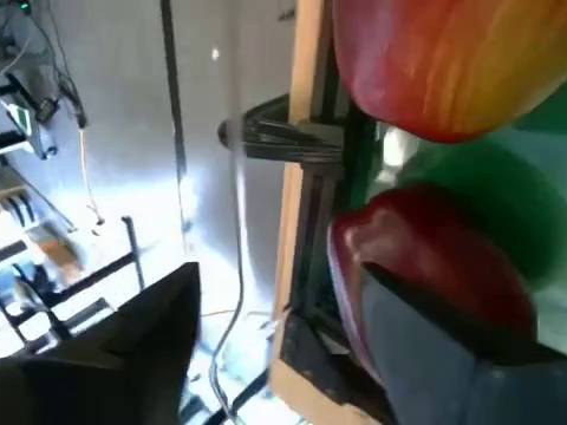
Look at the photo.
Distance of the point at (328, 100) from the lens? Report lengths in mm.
About 178 mm
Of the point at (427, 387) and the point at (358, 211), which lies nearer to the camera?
The point at (427, 387)
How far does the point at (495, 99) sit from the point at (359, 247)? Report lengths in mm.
About 66 mm
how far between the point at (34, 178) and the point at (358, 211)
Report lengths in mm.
About 4830 mm
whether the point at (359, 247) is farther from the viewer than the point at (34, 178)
Nope
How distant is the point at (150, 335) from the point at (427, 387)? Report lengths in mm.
About 53 mm
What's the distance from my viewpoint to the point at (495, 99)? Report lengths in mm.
About 93 mm
